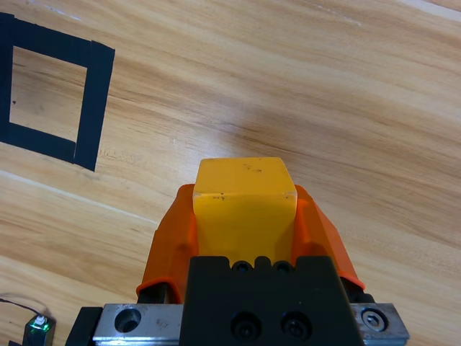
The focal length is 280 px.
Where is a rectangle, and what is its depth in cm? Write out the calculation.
Pixel: (89, 109)
Edges: (37, 152), (58, 31)
Size in pixels = √((58 − 37)² + (152 − 31)²) = 123 px
Actual size ≈ 10.2 cm
Depth = focal length × actual size / size in pixels = 280 × 10.2 / 123 = 23.2 cm
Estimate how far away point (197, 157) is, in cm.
23.1
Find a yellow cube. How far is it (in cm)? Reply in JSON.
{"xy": [243, 205], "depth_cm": 12.0}
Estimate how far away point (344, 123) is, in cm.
21.2
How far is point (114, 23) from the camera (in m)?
0.209
